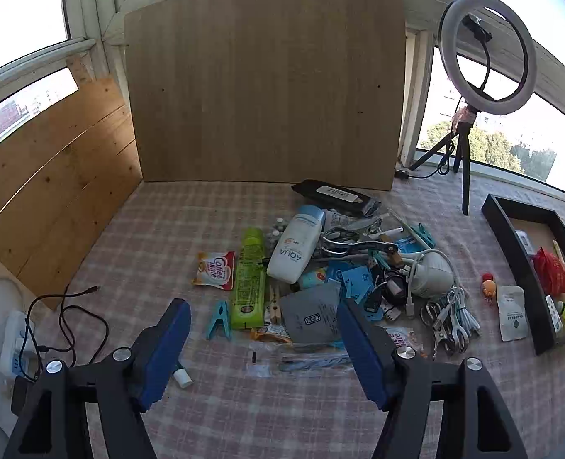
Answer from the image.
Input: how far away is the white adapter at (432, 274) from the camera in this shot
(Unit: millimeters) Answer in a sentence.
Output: The z-distance from the camera to the white adapter at (432, 274) is 273 mm.
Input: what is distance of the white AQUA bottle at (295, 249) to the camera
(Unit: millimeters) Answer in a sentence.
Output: The z-distance from the camera to the white AQUA bottle at (295, 249) is 313 mm.
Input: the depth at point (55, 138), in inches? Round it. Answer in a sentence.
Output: Point (55, 138) sits 12 in from the camera.
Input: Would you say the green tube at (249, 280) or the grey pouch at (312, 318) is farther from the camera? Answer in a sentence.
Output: Comparing the grey pouch at (312, 318) and the green tube at (249, 280), the more distant object is the green tube.
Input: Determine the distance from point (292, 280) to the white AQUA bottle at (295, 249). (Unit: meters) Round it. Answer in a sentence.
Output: The segment joining point (292, 280) and the white AQUA bottle at (295, 249) has a length of 0.04 m.
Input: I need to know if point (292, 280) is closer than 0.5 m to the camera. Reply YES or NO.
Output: YES.
